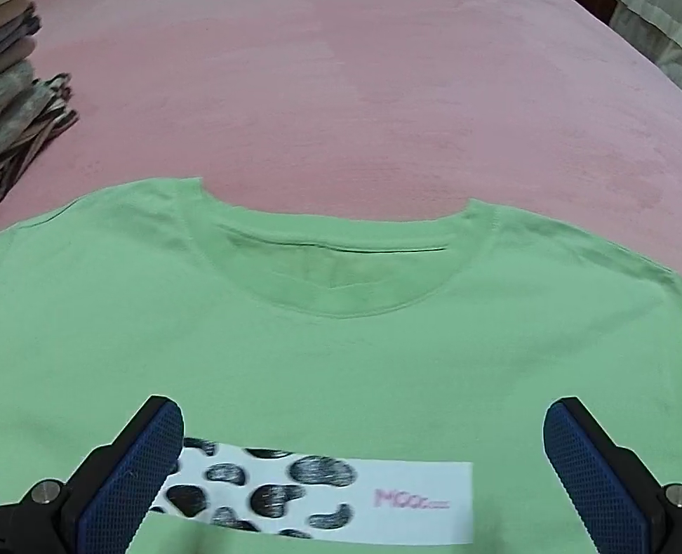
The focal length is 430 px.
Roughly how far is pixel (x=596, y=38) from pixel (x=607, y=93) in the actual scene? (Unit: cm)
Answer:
about 29.7 cm
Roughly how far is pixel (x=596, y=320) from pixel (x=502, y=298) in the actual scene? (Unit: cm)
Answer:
about 5.8 cm
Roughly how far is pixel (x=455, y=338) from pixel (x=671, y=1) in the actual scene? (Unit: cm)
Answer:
about 158.4 cm
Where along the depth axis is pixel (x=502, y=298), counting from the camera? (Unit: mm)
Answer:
about 225 mm
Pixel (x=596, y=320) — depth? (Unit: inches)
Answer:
about 8.3 in
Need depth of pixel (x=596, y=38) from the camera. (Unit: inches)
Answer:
about 23.2 in
